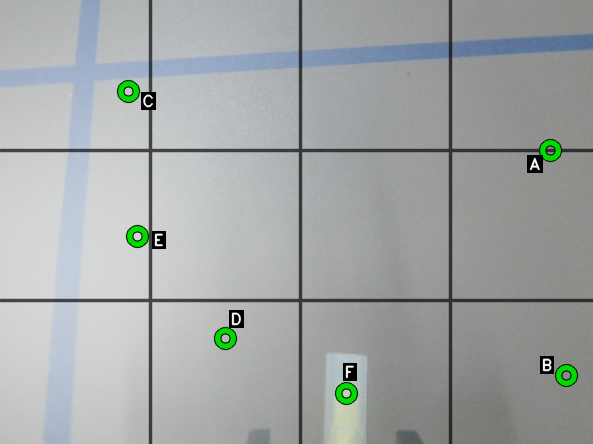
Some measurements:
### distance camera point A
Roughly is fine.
~21 centimeters.

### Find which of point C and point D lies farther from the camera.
Point C.

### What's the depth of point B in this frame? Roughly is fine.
~18 centimeters.

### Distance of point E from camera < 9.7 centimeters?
No.

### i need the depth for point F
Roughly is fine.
~16 centimeters.

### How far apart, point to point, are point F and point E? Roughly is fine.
~11 centimeters.

